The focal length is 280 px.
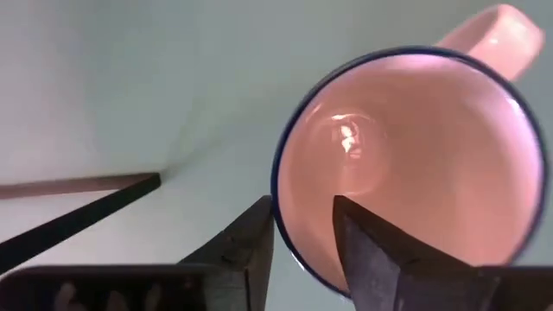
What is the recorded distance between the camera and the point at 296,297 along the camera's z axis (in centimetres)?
20.7

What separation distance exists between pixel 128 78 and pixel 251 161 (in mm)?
107

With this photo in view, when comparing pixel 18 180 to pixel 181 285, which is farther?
pixel 18 180

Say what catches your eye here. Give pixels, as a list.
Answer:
- handle (496, 31)

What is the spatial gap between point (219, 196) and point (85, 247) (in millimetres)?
120

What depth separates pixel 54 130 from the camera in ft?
0.69

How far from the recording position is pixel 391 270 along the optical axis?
61 mm

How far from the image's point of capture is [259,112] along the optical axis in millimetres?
193

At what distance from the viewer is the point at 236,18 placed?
0.611 feet

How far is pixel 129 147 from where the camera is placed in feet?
0.67

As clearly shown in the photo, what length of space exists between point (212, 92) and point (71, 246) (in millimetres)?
170

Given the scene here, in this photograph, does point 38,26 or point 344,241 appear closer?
point 344,241

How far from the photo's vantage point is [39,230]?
11.2 centimetres

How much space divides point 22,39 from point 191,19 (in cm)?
13.0

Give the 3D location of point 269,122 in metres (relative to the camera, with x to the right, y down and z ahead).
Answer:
(-0.007, -0.025, 0.193)

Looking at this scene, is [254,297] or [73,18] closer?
[254,297]

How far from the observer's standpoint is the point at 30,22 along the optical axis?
201mm

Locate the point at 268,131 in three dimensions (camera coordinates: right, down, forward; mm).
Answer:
(-7, -18, 193)
